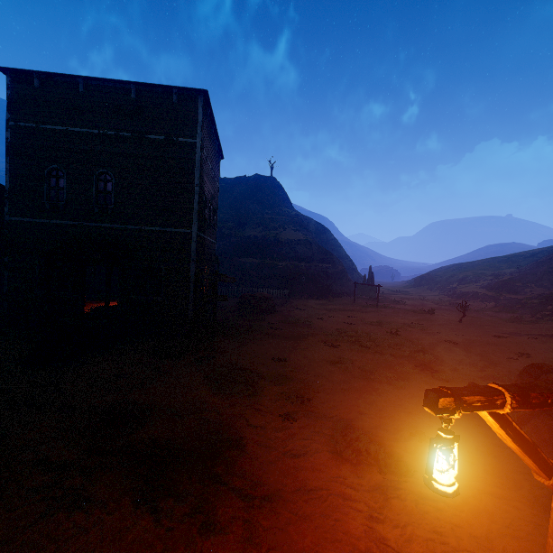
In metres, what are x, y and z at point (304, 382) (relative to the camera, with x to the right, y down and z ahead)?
(0.92, 3.54, 9.56)

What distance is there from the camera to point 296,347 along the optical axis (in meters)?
13.4

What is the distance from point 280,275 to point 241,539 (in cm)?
2755

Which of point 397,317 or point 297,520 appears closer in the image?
point 297,520

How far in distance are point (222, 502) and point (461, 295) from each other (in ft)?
141

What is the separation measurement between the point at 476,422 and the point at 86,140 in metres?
17.4

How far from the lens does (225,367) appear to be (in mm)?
10424

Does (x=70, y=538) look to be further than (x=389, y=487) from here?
No

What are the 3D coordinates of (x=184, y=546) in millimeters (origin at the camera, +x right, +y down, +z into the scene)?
(-1258, 3687, 3903)

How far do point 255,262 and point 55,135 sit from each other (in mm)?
21582

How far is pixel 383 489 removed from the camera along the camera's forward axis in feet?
17.0

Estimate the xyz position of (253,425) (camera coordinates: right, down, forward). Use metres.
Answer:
(-0.57, 3.58, 6.91)

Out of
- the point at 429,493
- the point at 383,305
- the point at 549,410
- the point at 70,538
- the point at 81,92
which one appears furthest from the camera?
the point at 383,305

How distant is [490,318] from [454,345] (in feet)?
45.2

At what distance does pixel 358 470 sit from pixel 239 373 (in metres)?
5.08

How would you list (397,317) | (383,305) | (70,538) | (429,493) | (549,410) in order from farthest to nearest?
(383,305) → (397,317) → (549,410) → (429,493) → (70,538)

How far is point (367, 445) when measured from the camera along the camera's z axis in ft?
20.8

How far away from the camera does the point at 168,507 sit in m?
4.47

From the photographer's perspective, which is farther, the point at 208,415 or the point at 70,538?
the point at 208,415

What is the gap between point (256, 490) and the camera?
4.95 m

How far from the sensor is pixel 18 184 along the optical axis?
483 inches

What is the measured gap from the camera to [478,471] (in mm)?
5830

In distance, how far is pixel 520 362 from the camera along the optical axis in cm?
1358
